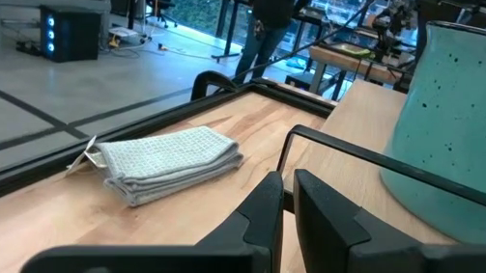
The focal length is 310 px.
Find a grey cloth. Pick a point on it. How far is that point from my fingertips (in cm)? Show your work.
Where the fingertips would meet: pixel (286, 184), depth ~ 11.0 cm
Grey cloth: pixel (156, 165), depth ~ 37.4 cm
Ahead = object depth - fingertip depth = 37.4 - 11.0 = 26.4 cm
Right of the fingertips ~ -13.1 cm
Down from the fingertips ~ 2.4 cm
Total distance = sqrt(ahead**2 + right**2 + down**2) = sqrt(26.4**2 + (-13.1)**2 + 2.4**2) = 29.6 cm
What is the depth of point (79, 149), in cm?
37.8
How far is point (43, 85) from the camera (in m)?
2.540
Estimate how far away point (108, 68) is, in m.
3.250
